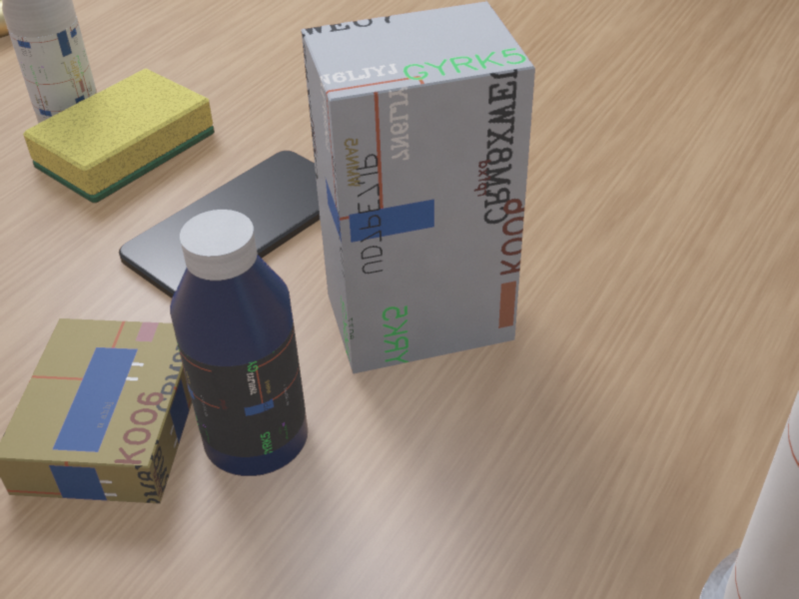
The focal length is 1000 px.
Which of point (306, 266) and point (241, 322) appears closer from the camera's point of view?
point (241, 322)

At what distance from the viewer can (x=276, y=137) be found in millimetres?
690

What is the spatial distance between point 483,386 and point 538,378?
1.15 inches

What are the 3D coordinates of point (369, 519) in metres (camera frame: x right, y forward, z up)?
(-0.014, 0.458, -0.101)

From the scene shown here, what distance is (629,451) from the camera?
483 mm

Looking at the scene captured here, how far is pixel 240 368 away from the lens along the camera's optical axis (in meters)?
0.427

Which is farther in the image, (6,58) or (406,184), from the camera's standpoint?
(6,58)

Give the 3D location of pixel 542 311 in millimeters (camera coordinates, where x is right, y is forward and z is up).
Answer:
(80, 556, -7)

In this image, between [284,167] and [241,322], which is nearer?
[241,322]

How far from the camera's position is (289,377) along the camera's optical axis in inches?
17.75

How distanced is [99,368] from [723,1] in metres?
0.597

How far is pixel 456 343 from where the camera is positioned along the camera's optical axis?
1.737ft

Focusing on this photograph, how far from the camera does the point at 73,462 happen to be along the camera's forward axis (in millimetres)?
451

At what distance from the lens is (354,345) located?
510 millimetres

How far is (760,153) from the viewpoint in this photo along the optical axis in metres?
0.662

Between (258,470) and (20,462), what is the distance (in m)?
0.108

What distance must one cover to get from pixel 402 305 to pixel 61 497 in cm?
18.7
